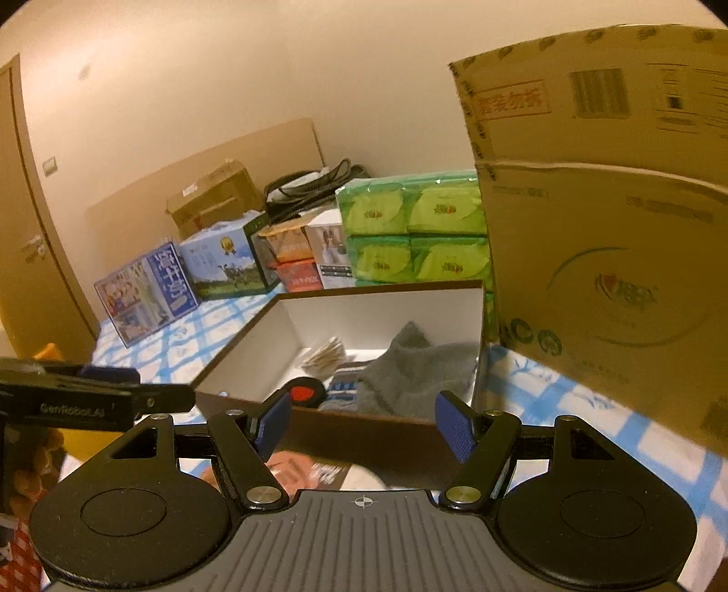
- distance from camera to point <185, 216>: 54 inches
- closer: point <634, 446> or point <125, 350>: point <634, 446>
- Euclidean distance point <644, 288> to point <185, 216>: 64 inches
